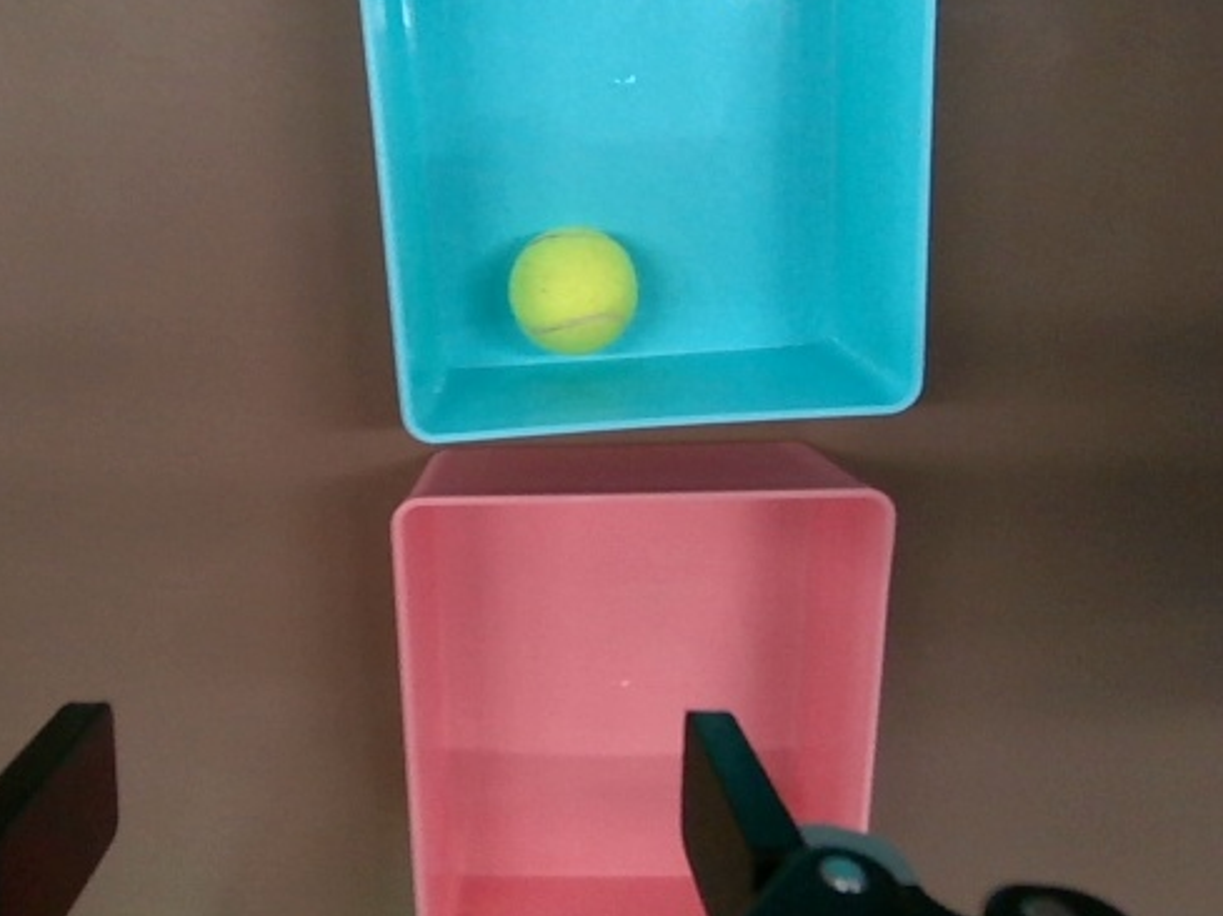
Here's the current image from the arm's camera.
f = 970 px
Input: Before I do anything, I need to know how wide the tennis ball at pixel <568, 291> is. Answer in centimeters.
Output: About 6.5 centimeters.
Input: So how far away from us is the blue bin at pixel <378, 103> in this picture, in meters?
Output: About 0.425 meters.
